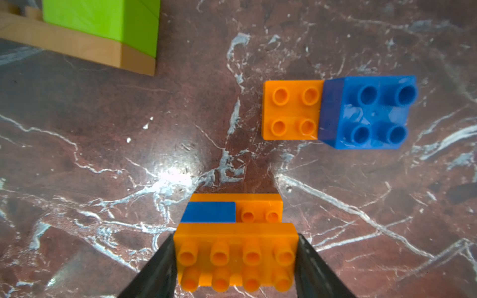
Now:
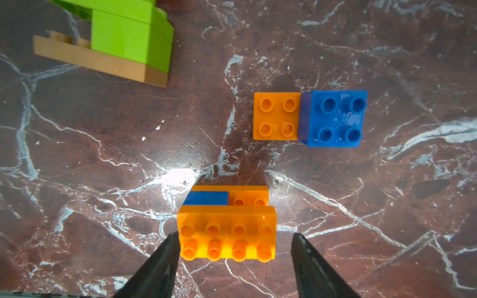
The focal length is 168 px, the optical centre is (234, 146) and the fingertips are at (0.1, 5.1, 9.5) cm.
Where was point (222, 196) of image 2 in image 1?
[228, 209]
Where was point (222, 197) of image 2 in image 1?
[228, 210]
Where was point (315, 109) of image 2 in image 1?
[348, 101]
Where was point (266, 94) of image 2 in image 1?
[281, 82]
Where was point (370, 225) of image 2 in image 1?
[394, 234]
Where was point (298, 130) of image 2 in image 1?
[319, 127]
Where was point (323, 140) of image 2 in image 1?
[357, 141]
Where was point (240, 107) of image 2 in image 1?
[246, 100]
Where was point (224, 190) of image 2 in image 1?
[229, 200]
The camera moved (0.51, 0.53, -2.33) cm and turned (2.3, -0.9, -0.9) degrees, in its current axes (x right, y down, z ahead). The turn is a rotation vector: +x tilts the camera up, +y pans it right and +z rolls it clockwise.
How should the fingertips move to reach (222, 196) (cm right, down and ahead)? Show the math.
Same point in image 1: (228, 209)
Lens distortion: small
Corrected for the turn = (228, 209) rotated by (-2.3, 0.9, 0.9) degrees = (230, 217)
Shift in y = 217 - 196 = 21 px
Pixels from centre = 217 - 146 = 71 px
Depth = (focal length * move down - pixels from centre * move ahead) / shift = (168 * 0.53 - 71 * (-2.33)) / 21 = (89.04 - (-165.43)) / 21 = 254.47 / 21 = 12.1 cm
Right of the camera ≈ -0.9 cm
Down from the camera ≈ 3.4 cm
From the fingertips = (right, down, depth) - fingertips = (-0.9, 3.4, 12.1) - (0.1, 5.1, 9.5) = (-1.0, -1.7, 2.6) cm
Between the fingers? no
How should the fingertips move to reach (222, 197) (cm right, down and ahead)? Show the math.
Same point in image 1: (228, 210)
Lens distortion: small
Corrected for the turn = (228, 210) rotated by (-2.3, 0.9, 0.9) degrees = (229, 218)
Shift in y = 218 - 197 = 21 px
Pixels from centre = 218 - 146 = 72 px
Depth = (focal length * move down - pixels from centre * move ahead) / shift = (168 * 0.53 - 72 * (-2.33)) / 21 = (89.04 - (-167.76)) / 21 = 256.8 / 21 = 12.2 cm
Right of the camera ≈ -0.9 cm
Down from the camera ≈ 3.4 cm
From the fingertips = (right, down, depth) - fingertips = (-0.9, 3.4, 12.2) - (0.1, 5.1, 9.5) = (-1.0, -1.7, 2.7) cm
Between the fingers? no
